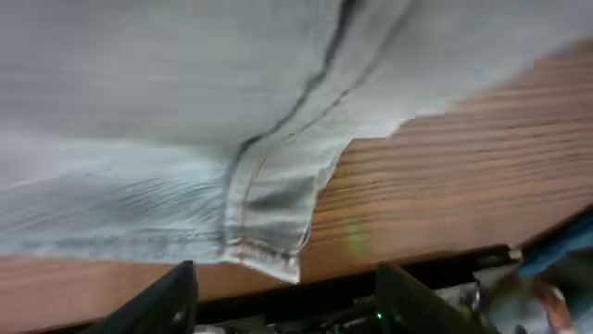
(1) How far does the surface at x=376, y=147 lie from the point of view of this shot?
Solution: 136 millimeters
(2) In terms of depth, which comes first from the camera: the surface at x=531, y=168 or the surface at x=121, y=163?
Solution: the surface at x=121, y=163
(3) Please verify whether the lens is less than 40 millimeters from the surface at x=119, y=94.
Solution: no
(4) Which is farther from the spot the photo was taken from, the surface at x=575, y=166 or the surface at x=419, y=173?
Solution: the surface at x=575, y=166
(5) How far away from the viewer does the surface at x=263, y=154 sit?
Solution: 123 millimeters
